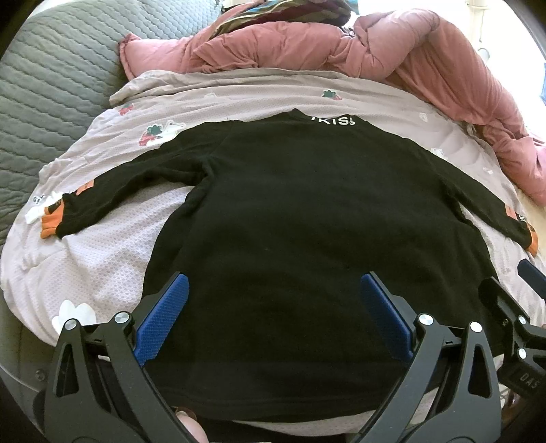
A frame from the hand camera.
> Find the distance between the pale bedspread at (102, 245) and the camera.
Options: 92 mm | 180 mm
180 mm
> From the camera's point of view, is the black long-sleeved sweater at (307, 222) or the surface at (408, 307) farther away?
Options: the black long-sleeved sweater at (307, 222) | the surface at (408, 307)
the black long-sleeved sweater at (307, 222)
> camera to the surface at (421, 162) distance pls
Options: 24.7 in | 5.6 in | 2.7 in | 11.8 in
11.8 in
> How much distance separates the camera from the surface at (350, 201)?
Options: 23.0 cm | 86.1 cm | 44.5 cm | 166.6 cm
23.0 cm
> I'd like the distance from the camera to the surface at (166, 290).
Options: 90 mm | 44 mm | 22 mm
90 mm
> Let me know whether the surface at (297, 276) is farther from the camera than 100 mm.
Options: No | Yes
Yes
